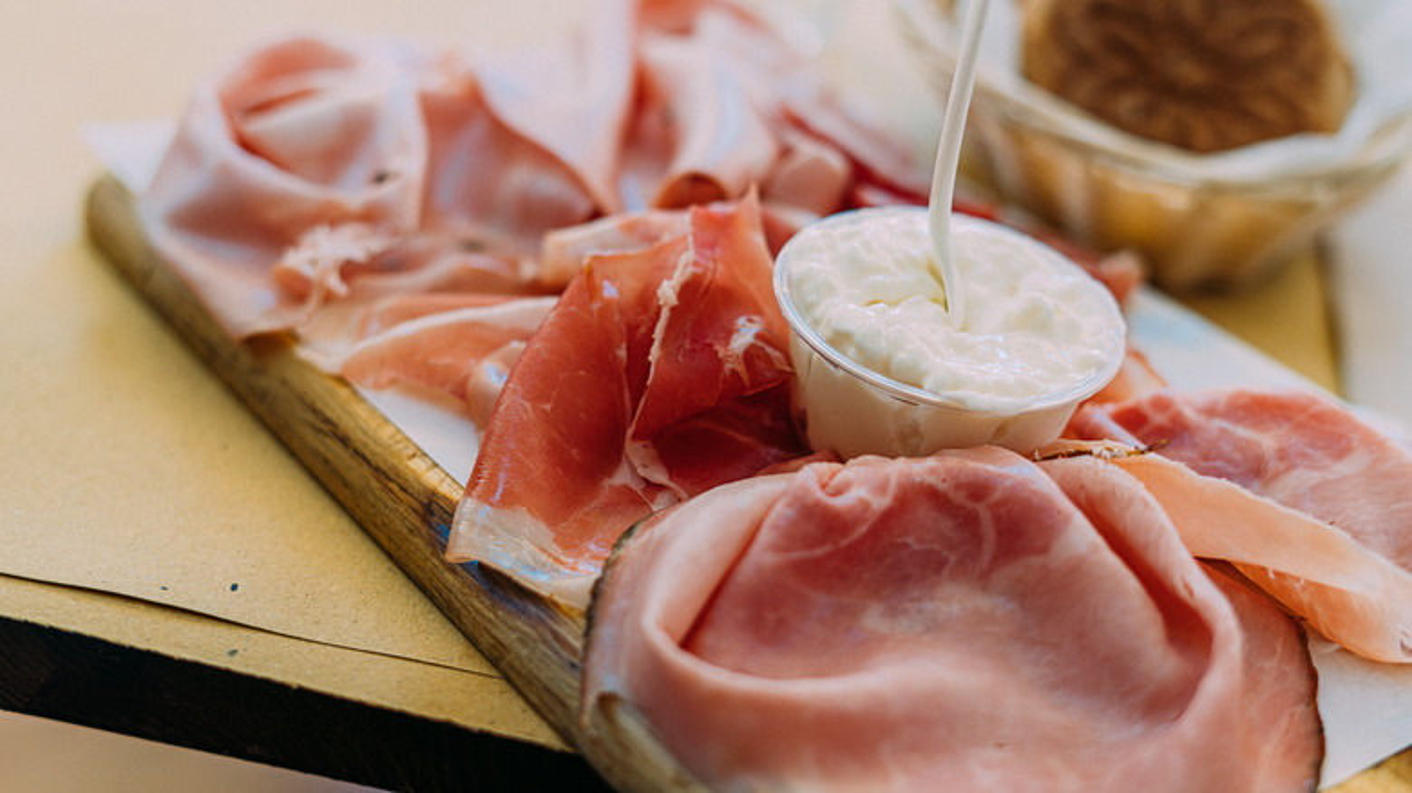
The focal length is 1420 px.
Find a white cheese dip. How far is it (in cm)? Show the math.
Pixel: (920, 348)
Edges: (786, 315), (1123, 352)
Apparent size = sqrt((1123 - 786)^2 + (352 - 315)^2) = 339 px
Real size ≈ 7.0 cm
Depth = focal length * real size / apparent size = 1420 * 7.0 / 339 = 29.3 cm
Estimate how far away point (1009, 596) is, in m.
0.273
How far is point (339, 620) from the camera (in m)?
0.301
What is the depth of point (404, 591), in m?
0.311
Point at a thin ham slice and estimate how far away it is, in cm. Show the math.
Pixel: (632, 402)
Edges: (491, 565), (763, 239)
Apparent size = sqrt((763 - 491)^2 + (565 - 239)^2) = 425 px
Real size ≈ 9.4 cm
Depth = focal length * real size / apparent size = 1420 * 9.4 / 425 = 31.4 cm
